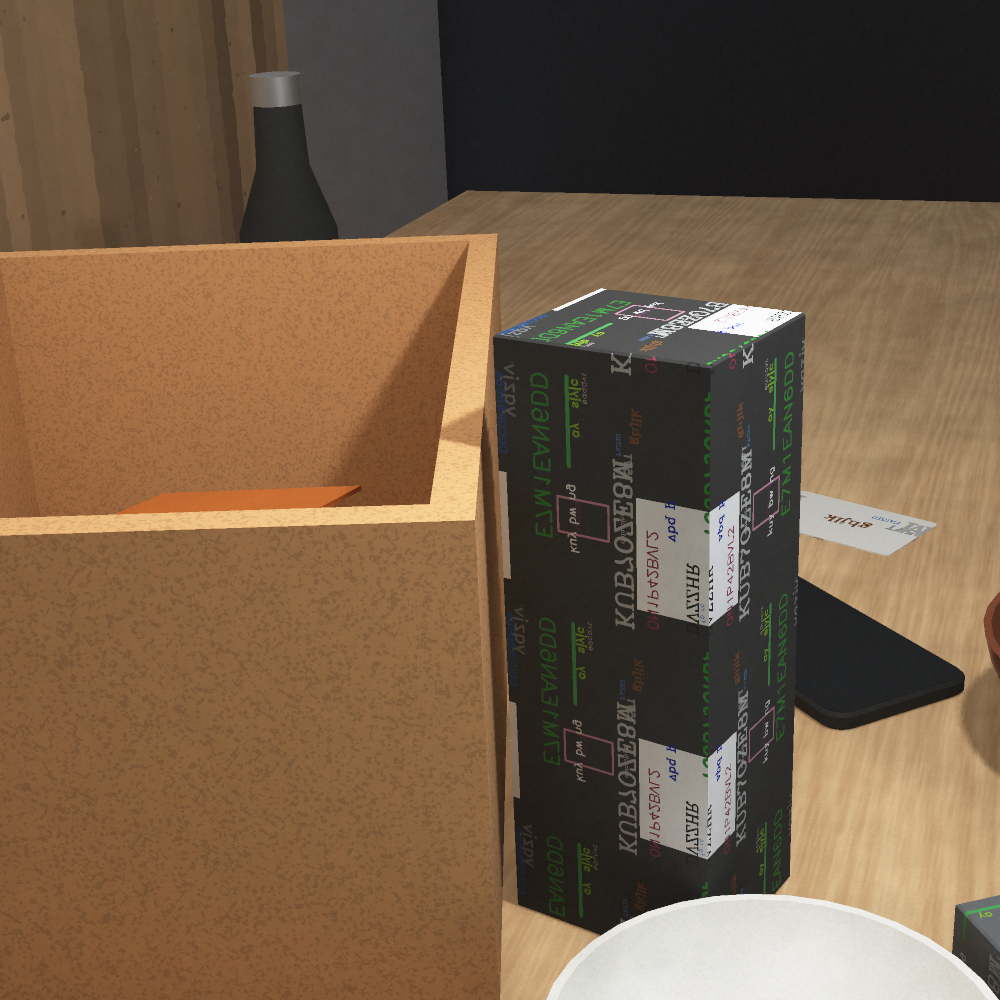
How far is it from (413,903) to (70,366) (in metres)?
0.421

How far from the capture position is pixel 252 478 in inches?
33.34

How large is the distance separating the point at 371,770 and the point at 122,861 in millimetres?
84

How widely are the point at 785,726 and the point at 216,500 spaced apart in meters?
0.300

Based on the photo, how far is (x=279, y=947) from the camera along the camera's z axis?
512mm

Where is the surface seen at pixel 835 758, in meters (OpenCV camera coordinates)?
(0.135, 0.104, 0.657)

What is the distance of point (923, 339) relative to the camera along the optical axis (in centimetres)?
120.8

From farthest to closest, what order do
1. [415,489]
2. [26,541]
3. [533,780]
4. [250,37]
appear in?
[250,37]
[415,489]
[533,780]
[26,541]

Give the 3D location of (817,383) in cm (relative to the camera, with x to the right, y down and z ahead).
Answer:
(21.8, -8.0, 111.9)

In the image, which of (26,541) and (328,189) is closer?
(26,541)

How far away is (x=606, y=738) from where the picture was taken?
0.524 meters

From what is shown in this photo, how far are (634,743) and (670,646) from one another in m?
0.040

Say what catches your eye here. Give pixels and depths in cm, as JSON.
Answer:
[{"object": "box", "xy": [650, 599], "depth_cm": 49.6}]

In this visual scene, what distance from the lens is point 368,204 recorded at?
149.97 inches

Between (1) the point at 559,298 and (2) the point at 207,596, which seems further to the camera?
(1) the point at 559,298

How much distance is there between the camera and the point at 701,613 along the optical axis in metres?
0.487

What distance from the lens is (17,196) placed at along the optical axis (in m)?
1.402

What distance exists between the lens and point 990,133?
2926 millimetres
